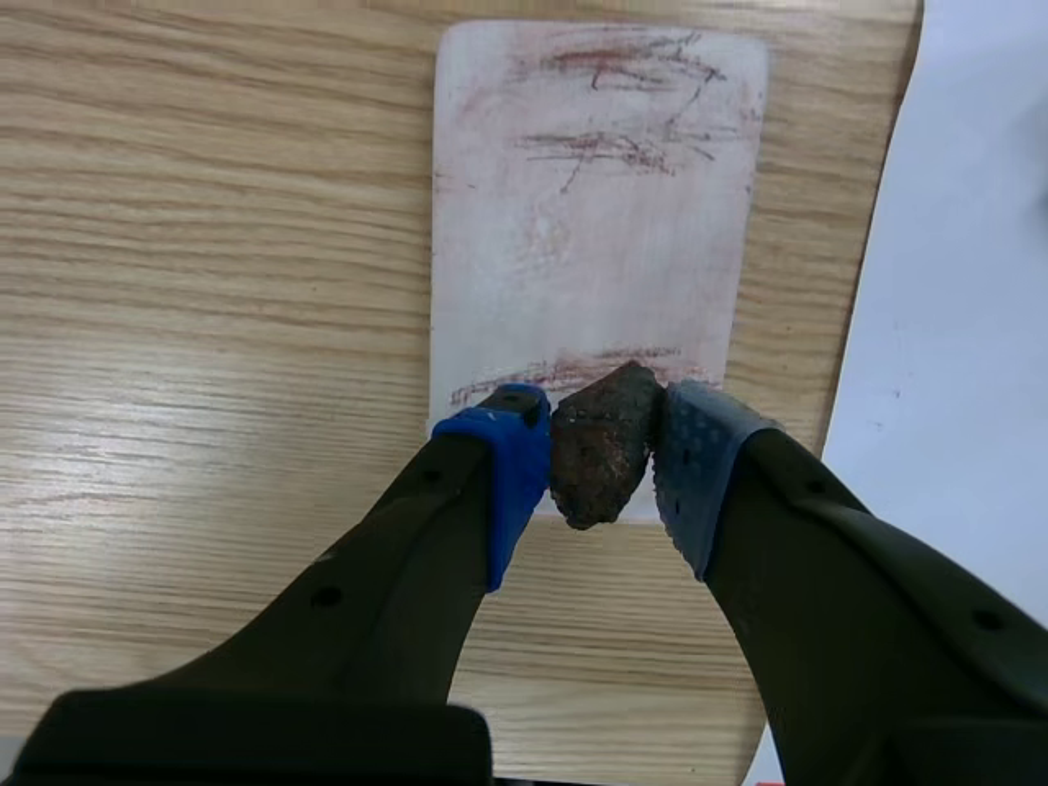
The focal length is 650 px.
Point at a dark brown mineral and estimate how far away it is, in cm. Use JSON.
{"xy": [605, 447], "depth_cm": 13.5}
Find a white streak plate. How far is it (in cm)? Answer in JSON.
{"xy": [598, 246], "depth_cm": 12.7}
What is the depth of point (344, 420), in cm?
14.9
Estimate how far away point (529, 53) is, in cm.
11.8
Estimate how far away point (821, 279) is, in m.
0.140
